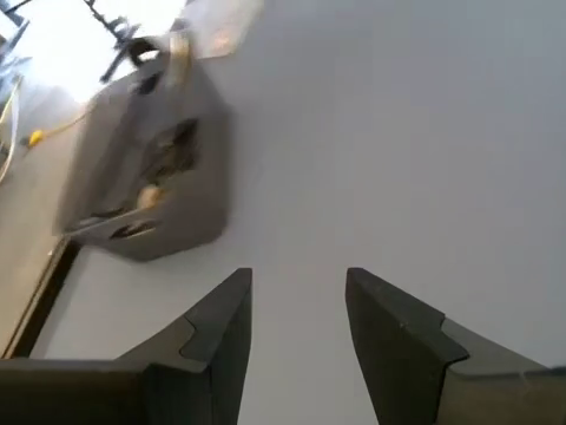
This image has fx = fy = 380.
Q1. Find the depth of the dark bin near [155, 177]. Use m. Round it. Number only.
A1. 0.39

Q2. What depth does the camera see point [22, 256] at? Use m. Round it. Number only.
A2. 2.02

Q3. Tell me how far into the scene point [383, 372] sits, measured from the camera. Use m. Round it. Number only.
A3. 0.08

